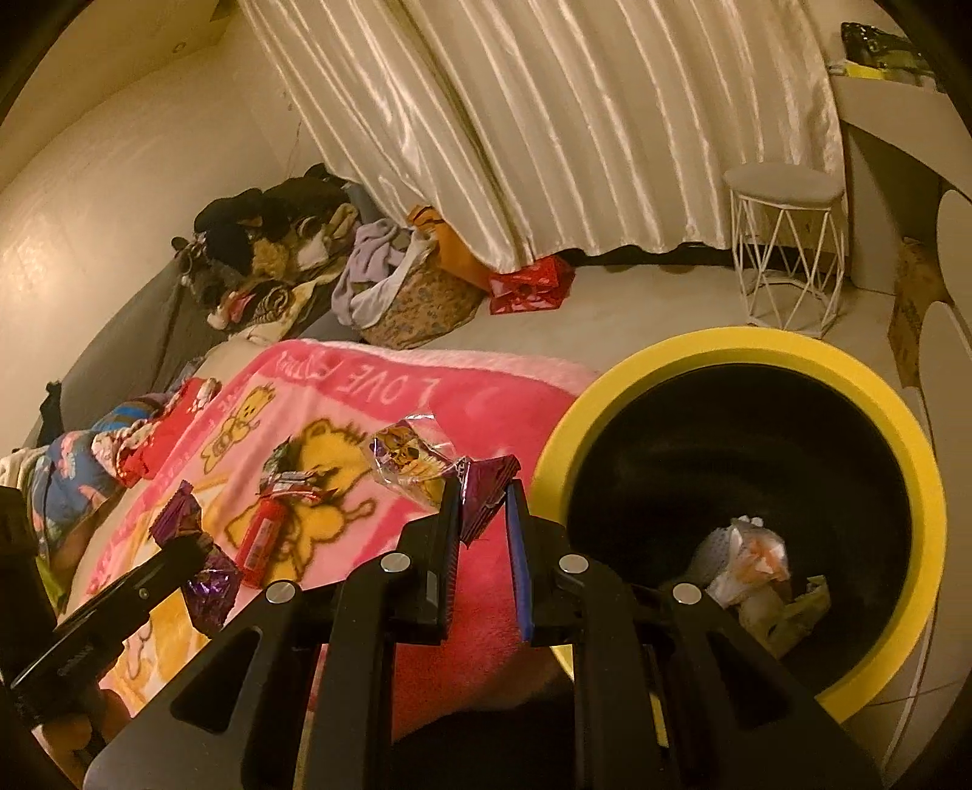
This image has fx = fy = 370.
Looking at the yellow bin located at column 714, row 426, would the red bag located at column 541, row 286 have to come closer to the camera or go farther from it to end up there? closer
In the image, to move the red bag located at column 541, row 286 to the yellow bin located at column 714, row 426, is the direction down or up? down
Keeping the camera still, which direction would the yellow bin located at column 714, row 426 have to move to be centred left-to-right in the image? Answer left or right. left
